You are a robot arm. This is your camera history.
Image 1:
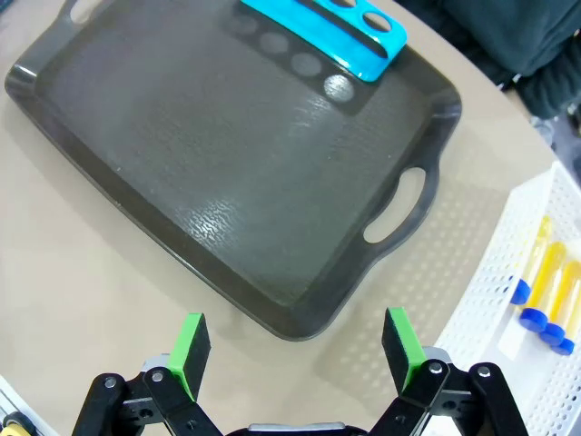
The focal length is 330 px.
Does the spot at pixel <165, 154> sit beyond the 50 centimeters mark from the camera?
No

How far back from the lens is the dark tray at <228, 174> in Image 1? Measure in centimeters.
I'd estimate 26.2 centimeters.

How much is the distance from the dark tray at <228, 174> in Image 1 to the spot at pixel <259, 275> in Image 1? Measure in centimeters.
My estimate is 8.4 centimeters.

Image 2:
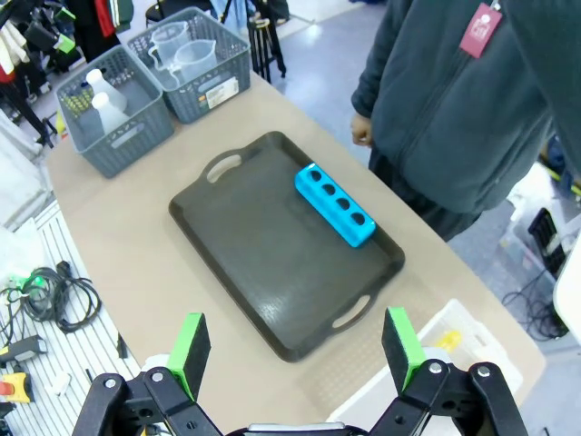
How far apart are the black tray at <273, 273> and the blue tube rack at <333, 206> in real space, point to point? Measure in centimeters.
It comes to 16.0 centimeters.

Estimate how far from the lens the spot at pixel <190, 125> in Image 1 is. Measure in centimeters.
That's 26.2 centimeters.

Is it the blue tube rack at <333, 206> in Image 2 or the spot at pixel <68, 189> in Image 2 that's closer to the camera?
the blue tube rack at <333, 206> in Image 2

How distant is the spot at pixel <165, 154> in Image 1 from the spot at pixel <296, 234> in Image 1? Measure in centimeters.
It comes to 12.7 centimeters.

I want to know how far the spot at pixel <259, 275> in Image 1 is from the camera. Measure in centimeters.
The spot at pixel <259, 275> in Image 1 sits about 25.4 centimeters away.

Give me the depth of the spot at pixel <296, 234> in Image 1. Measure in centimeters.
Its depth is about 26.4 centimeters.

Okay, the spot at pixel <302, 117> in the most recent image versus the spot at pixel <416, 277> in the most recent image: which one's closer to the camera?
The spot at pixel <416, 277> in the most recent image is in front.

